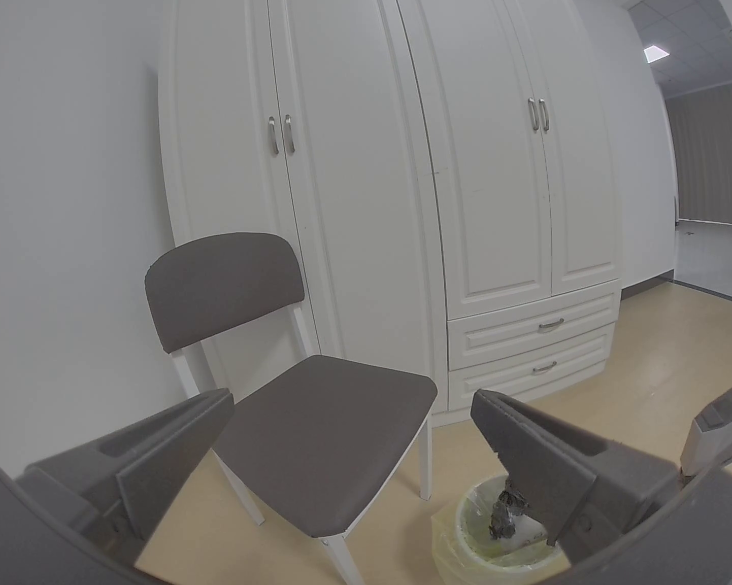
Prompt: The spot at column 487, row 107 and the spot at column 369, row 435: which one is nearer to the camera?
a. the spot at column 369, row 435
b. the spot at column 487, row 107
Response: a.

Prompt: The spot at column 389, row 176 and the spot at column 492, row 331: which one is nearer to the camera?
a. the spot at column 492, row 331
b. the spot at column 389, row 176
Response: b.

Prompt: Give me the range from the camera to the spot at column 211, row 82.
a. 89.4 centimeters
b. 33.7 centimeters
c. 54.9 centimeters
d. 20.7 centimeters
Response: c.

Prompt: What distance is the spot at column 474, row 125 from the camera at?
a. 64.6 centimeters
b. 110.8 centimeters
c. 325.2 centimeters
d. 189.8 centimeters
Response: a.

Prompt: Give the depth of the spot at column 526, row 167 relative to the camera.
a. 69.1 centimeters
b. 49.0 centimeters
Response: a.

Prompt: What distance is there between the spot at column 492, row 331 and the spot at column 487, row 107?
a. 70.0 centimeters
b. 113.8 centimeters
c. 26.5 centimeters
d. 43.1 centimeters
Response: a.

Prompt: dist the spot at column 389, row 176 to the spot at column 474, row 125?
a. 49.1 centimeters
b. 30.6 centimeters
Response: b.

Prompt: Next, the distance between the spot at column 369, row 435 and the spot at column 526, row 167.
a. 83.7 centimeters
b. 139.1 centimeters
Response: a.

